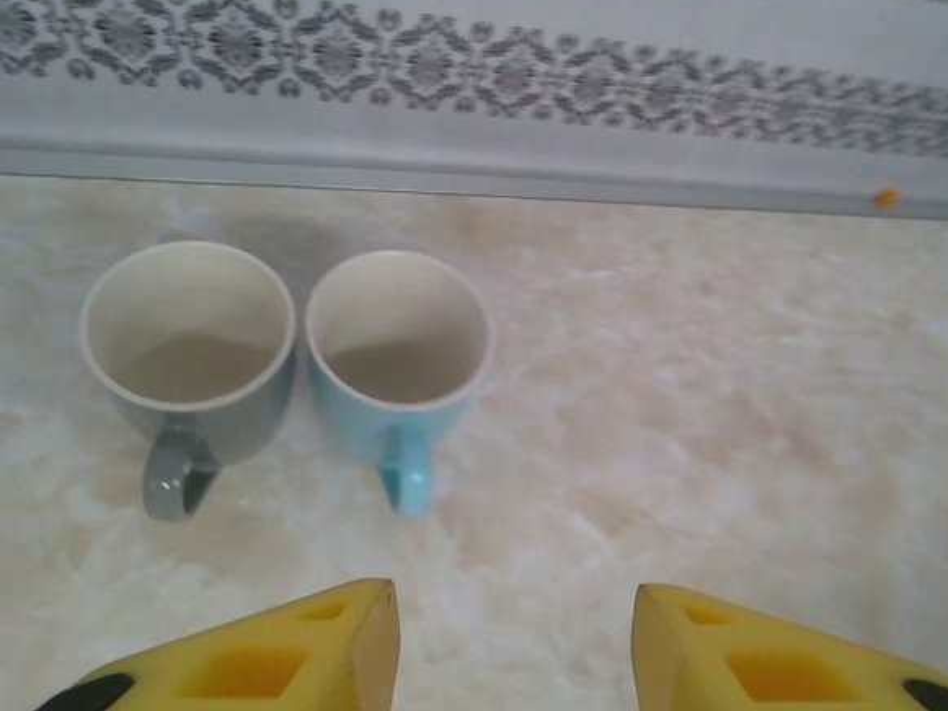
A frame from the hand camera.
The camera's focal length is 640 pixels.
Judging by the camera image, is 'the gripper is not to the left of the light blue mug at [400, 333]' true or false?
true

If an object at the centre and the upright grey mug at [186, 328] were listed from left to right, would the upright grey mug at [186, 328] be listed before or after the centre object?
before

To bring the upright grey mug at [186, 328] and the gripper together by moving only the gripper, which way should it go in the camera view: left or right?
left

